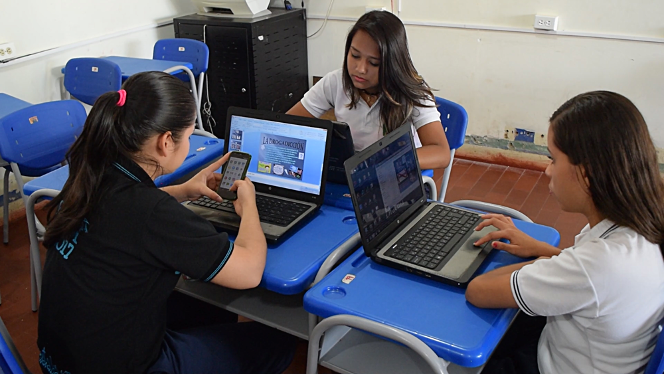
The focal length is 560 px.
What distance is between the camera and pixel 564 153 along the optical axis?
1066mm

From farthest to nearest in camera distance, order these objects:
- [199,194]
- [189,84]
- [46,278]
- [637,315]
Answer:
[189,84], [199,194], [46,278], [637,315]

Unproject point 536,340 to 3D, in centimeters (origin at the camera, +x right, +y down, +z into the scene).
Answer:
(47, 35, 129)

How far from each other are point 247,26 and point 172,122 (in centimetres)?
254

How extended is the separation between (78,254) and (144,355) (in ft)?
0.83

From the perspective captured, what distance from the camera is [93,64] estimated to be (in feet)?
10.0

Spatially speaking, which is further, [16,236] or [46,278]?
[16,236]

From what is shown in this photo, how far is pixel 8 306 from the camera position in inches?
91.7

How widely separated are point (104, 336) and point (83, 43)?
9.02ft

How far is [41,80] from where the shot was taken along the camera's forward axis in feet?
10.5

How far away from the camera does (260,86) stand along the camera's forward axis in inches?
150

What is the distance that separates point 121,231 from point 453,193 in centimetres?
239

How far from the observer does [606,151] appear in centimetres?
101

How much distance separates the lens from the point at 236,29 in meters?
3.64

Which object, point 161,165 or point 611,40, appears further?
point 611,40

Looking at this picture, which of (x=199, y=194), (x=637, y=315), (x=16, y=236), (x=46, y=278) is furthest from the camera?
(x=16, y=236)

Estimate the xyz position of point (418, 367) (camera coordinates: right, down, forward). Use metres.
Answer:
(0.20, 0.41, 1.28)

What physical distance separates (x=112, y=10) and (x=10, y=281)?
187 cm

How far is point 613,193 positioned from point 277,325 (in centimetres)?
86

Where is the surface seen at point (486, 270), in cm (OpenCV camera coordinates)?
(34, 18, 125)

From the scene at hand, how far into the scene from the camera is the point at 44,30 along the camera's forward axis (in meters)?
3.17

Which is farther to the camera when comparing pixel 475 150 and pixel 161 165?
pixel 475 150

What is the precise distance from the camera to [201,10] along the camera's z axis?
397 centimetres
